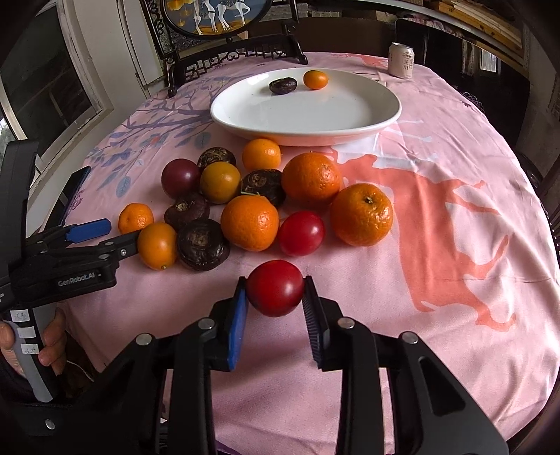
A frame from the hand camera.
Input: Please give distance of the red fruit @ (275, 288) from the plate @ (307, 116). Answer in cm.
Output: I'd say 23.3cm.
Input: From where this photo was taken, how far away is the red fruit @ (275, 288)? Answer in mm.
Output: That's 102mm.
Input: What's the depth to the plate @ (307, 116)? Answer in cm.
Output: Approximately 25.1cm.
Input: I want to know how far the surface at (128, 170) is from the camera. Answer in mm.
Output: Approximately 260mm.
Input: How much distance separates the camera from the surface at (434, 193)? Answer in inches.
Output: Estimated at 6.3in.
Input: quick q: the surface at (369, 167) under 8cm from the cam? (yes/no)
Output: no
